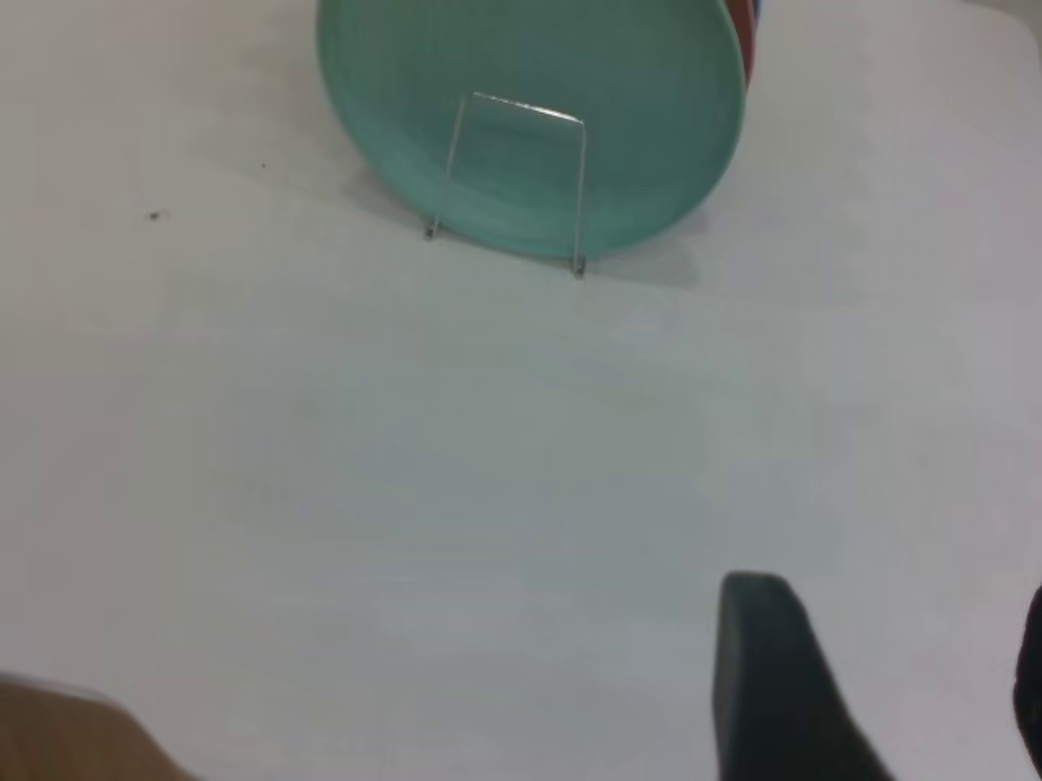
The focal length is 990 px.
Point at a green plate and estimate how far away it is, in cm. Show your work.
Pixel: (539, 65)
Edges: (350, 137), (738, 137)
Apparent span = 738 - 350 = 388 px
True span ≈ 20.1 cm
Distance from the camera = focal length * true span / apparent span = 990 * 20.1 / 388 = 51.3 cm
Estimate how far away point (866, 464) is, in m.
0.495
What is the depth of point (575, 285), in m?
0.534
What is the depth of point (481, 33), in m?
0.502
